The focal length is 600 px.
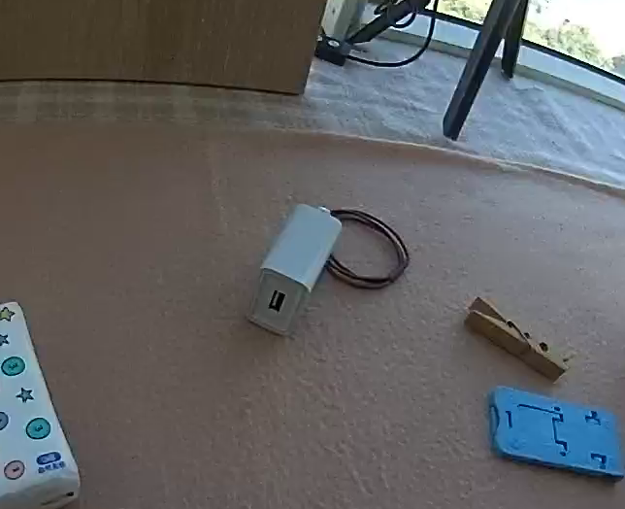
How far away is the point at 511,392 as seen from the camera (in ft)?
0.89

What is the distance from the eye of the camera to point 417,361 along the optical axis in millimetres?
273

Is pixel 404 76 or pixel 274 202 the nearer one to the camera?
pixel 274 202

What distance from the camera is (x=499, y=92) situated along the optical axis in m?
0.54

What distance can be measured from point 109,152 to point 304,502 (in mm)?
214

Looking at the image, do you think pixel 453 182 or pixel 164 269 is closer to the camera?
pixel 164 269

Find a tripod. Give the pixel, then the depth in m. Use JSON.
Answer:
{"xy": [488, 29], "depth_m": 0.421}

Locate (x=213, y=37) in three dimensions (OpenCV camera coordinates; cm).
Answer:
(-6.1, -14.4, 37.0)

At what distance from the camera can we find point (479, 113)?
49.2 cm

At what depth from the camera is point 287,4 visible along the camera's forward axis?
0.37m

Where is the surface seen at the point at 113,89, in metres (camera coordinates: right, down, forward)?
(-0.125, -0.110, 0.361)

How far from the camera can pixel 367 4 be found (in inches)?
19.28

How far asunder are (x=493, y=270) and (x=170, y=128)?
20.5 centimetres

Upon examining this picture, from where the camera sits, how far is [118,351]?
0.23 m

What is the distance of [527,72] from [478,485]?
1.626 feet

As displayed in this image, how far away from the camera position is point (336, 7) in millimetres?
482

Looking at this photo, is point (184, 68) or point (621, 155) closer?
point (184, 68)

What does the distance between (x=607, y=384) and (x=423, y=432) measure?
0.442ft
